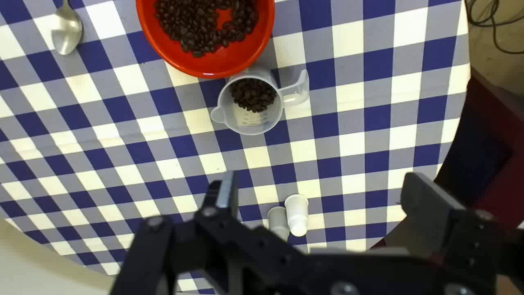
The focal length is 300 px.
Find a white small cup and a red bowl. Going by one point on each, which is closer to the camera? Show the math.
White small cup: pixel (295, 203), depth ≈ 56.4 cm
Red bowl: pixel (221, 64), depth ≈ 41.4 cm
Compare the depths: 41.4 < 56.4
Closer to the camera: red bowl
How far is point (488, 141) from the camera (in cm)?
78.8
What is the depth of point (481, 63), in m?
1.154
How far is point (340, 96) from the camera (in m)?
0.469
